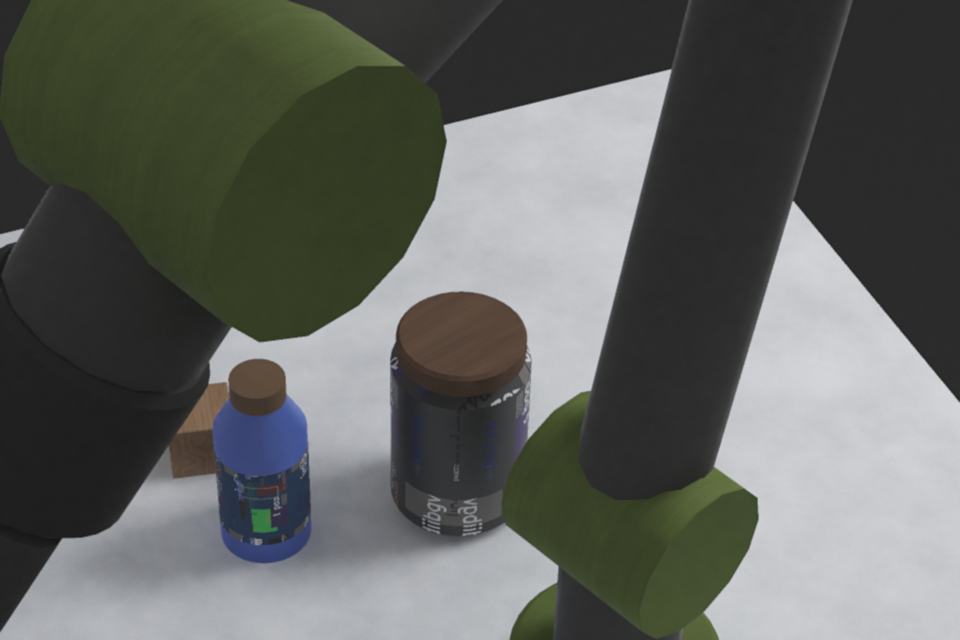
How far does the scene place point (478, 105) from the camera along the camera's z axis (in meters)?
2.975

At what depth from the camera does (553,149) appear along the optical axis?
150.3 centimetres

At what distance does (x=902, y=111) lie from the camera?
298.7 cm

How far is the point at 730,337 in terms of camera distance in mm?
988

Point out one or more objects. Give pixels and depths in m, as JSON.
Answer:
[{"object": "jar", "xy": [457, 410], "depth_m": 1.173}]

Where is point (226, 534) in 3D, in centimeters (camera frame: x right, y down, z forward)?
(-13.9, 11.7, 122.9)

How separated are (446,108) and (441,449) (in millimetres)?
1807

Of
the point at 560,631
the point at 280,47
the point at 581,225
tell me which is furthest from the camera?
the point at 581,225

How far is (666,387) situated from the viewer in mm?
998

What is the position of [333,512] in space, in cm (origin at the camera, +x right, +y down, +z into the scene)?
(-8.2, 10.8, 125.8)

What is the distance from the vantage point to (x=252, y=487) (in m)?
1.189

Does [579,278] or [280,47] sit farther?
[579,278]

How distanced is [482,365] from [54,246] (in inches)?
22.45

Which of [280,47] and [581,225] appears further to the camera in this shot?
[581,225]

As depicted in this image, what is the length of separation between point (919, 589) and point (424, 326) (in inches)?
12.11

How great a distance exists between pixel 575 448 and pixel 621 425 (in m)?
0.044

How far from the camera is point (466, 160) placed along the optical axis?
58.76 inches

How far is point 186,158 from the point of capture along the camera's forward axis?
0.570 meters
